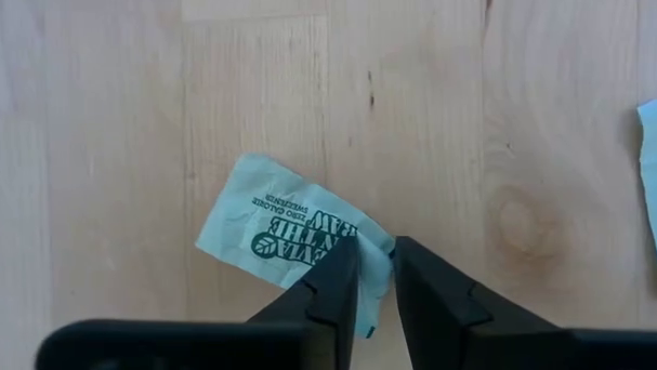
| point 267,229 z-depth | 10.3 cm |
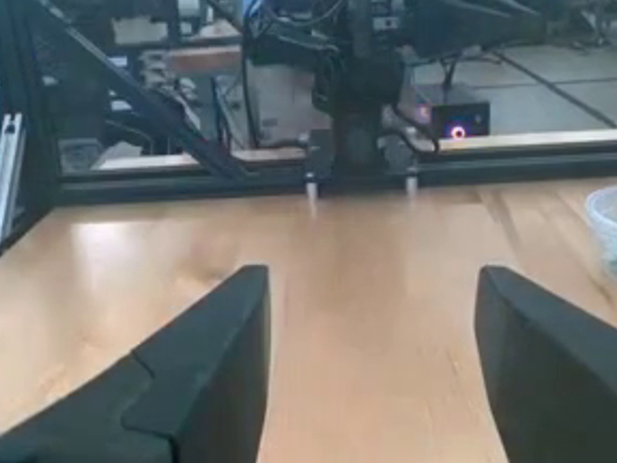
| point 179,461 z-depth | 6.0 cm |
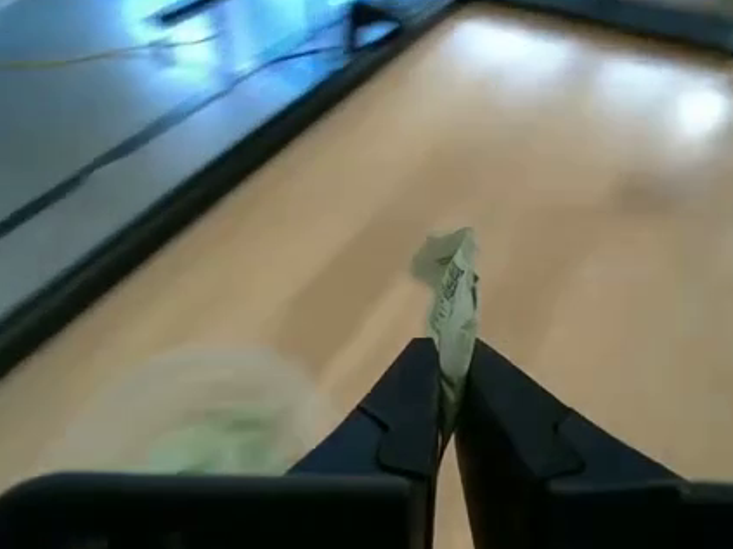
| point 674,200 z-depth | 41.3 cm |
